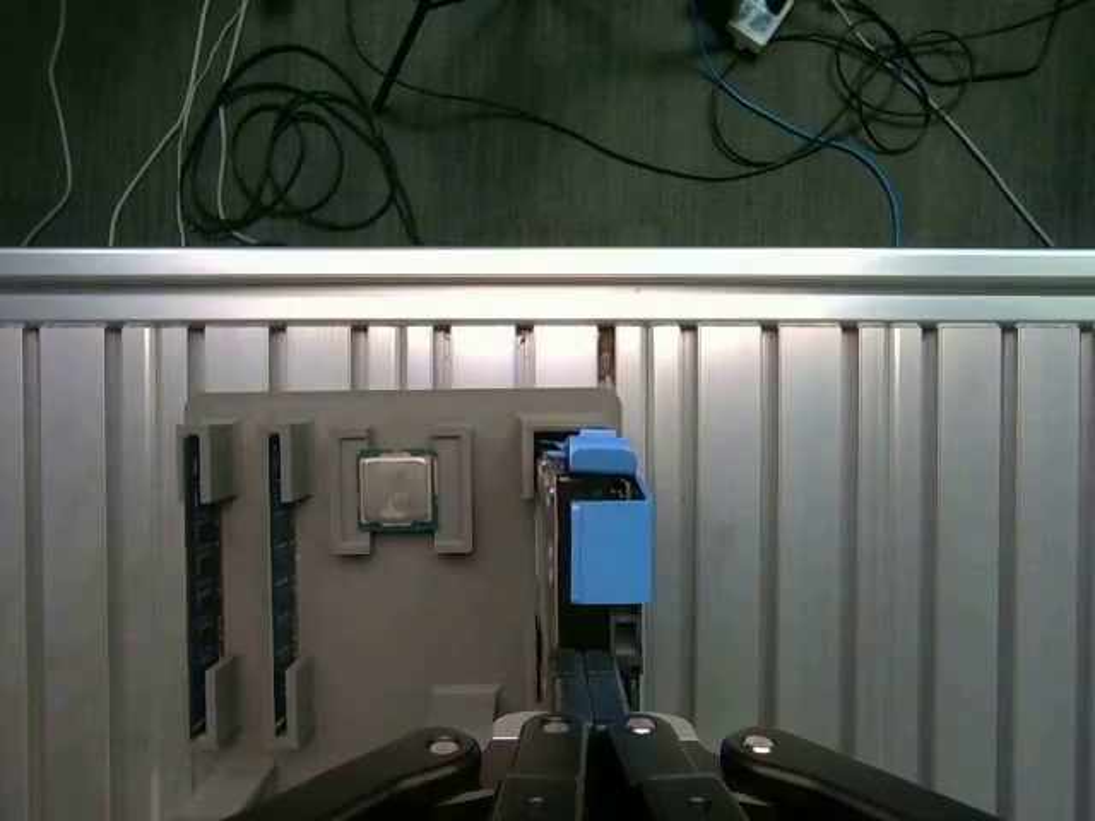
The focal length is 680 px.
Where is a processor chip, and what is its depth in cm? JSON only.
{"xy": [397, 495], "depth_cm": 30.9}
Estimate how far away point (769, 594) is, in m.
0.34
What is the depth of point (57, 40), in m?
1.17
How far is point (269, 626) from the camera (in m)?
0.29
